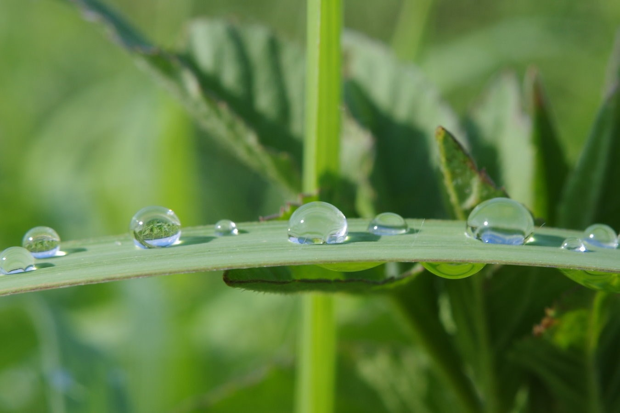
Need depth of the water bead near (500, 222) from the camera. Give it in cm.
Depth: 4.3 centimetres.
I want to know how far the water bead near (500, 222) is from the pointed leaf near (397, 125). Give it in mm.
roughly 21 millimetres
